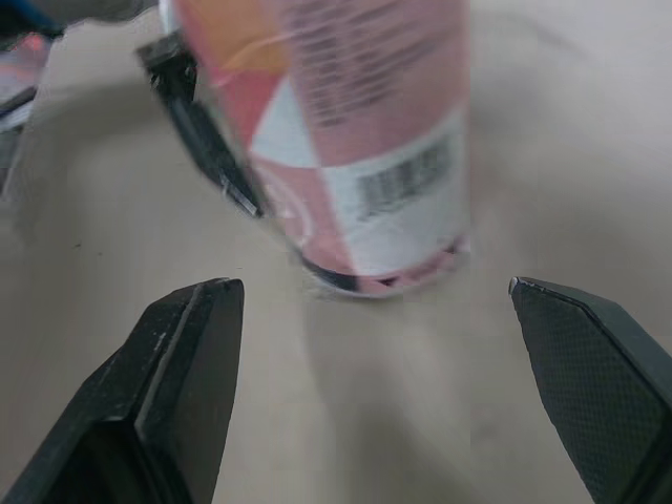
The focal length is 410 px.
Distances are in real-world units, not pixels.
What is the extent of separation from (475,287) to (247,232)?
0.081 metres

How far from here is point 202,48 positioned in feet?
0.268

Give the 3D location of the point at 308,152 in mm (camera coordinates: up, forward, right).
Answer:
(22, 89, -6)

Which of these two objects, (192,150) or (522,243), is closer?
(522,243)

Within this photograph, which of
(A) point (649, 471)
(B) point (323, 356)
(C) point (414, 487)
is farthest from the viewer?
(B) point (323, 356)

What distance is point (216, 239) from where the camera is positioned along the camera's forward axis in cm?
15.1

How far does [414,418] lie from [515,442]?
2.3 centimetres

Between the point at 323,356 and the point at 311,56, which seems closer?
the point at 311,56

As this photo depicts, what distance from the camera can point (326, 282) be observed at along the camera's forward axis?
129 millimetres

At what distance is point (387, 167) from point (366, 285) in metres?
0.041

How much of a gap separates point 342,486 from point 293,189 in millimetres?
70

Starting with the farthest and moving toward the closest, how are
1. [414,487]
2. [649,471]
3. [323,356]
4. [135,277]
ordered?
1. [135,277]
2. [323,356]
3. [414,487]
4. [649,471]

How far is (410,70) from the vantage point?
0.079 metres

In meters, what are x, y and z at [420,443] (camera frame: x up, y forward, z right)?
(-0.045, 0.095, 0.020)

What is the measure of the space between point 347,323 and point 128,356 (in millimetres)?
67

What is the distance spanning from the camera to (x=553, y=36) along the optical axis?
7.60 inches

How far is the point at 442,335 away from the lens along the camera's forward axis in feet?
0.364

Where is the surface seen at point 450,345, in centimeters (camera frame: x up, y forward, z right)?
(-2.5, 10.9, 3.0)

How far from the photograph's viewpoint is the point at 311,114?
82 millimetres

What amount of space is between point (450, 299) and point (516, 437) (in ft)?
0.129

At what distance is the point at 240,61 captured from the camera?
7.8 centimetres

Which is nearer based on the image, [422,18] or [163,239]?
[422,18]

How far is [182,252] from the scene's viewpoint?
151 millimetres
